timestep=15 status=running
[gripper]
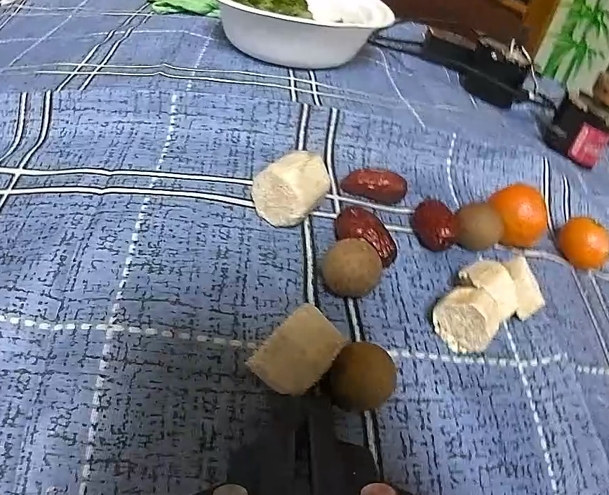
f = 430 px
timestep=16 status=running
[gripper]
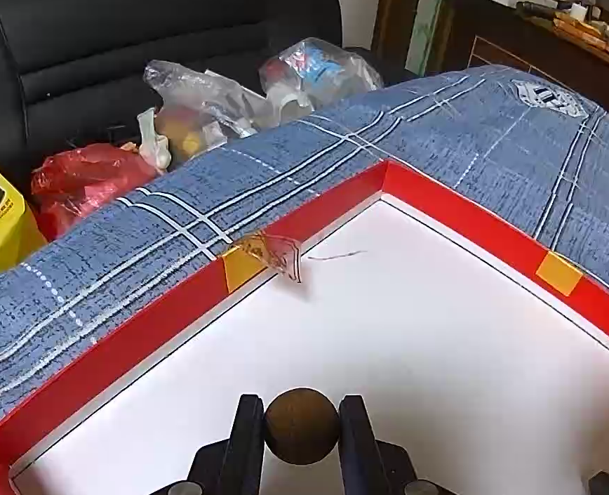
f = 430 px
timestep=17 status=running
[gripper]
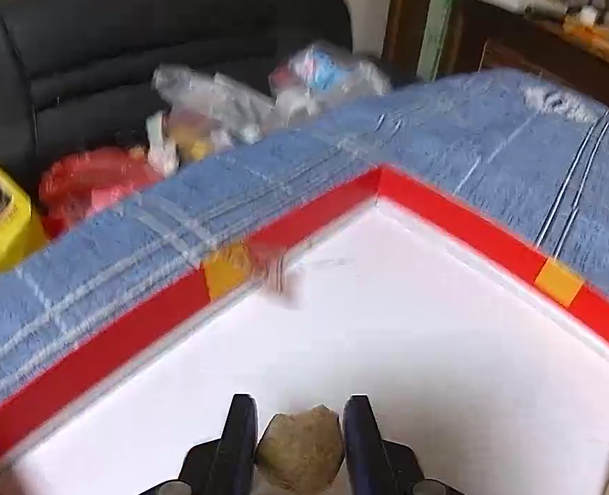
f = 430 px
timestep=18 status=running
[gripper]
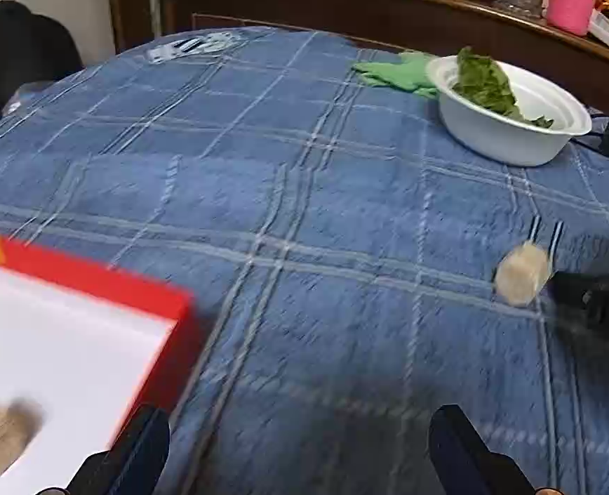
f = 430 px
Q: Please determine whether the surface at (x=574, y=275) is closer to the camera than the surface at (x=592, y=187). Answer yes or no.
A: Yes
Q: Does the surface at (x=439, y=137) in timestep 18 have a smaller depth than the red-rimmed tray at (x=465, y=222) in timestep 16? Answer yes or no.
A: No
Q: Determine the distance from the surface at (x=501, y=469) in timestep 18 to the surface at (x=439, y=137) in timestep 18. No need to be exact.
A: 31 cm
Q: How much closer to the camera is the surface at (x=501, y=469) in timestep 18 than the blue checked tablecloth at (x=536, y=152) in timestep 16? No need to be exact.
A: 30 cm
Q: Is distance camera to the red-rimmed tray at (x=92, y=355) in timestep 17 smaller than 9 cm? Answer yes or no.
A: No
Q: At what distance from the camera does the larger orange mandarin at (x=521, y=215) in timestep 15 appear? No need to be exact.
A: 19 cm
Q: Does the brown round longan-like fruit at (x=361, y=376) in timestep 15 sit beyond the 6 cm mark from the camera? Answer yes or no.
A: Yes
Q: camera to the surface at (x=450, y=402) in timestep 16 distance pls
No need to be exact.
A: 17 cm
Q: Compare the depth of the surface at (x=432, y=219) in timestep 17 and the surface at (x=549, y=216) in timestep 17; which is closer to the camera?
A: The surface at (x=432, y=219) in timestep 17
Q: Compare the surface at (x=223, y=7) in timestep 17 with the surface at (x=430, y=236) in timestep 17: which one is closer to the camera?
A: The surface at (x=430, y=236) in timestep 17
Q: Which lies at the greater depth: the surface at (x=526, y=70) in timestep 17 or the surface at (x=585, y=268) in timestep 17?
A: The surface at (x=526, y=70) in timestep 17
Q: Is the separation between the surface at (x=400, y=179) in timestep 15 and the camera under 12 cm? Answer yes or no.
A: No
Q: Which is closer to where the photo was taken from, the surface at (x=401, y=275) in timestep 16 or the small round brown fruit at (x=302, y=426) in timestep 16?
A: The small round brown fruit at (x=302, y=426) in timestep 16
